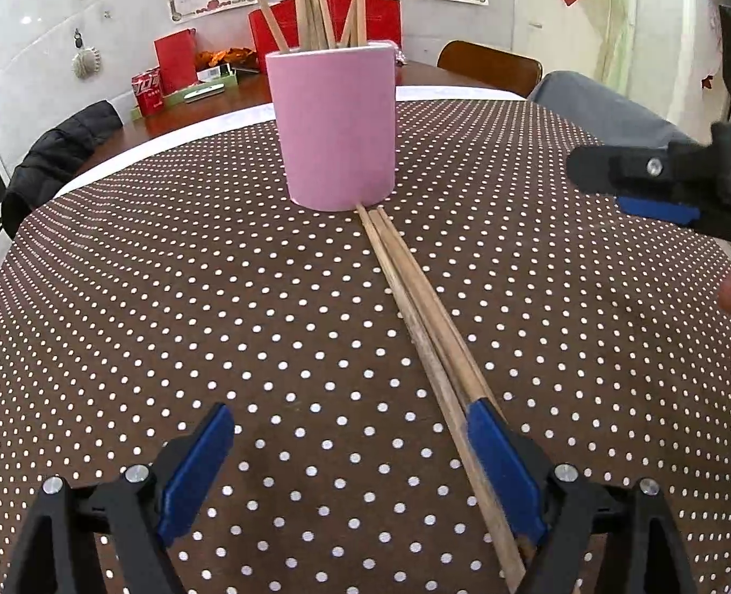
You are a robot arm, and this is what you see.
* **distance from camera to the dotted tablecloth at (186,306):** 16.6 cm
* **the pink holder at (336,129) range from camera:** 17.9 cm
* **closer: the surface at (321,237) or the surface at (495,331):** the surface at (495,331)
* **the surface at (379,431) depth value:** 12.3 cm
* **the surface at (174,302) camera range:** 16.9 cm
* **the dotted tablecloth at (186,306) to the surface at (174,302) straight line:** 1.0 cm
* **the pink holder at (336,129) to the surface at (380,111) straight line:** 3.0 cm
